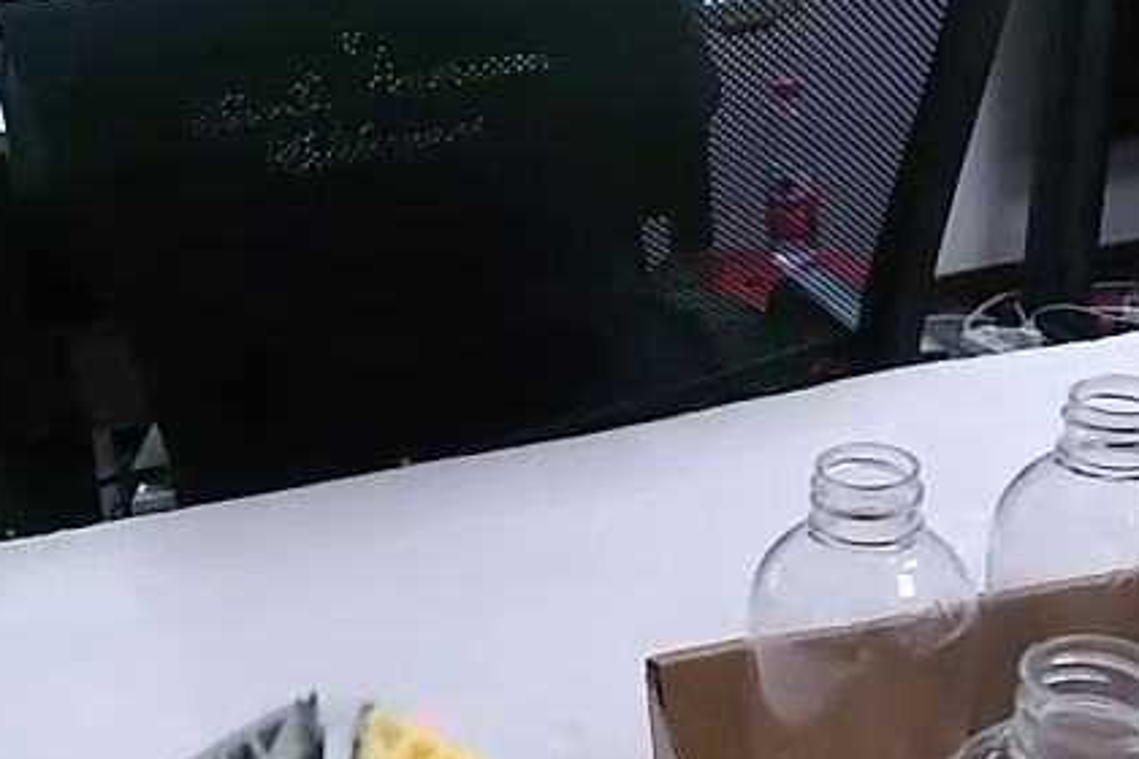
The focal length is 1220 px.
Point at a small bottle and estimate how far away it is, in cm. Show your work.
Location: (861, 711)
Edge pixels: (754, 696), (967, 712)
Span in pixels = √((967 - 754)² + (712 - 696)²) = 214 px
Real span ≈ 4.2 cm
Depth = focal length · real span / span in pixels = 1220 · 4.2 / 214 = 23.9 cm
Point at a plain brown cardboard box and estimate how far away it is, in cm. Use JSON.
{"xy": [698, 689], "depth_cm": 29.0}
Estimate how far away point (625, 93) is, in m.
0.644
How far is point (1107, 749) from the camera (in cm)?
16.9
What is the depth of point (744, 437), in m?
0.496
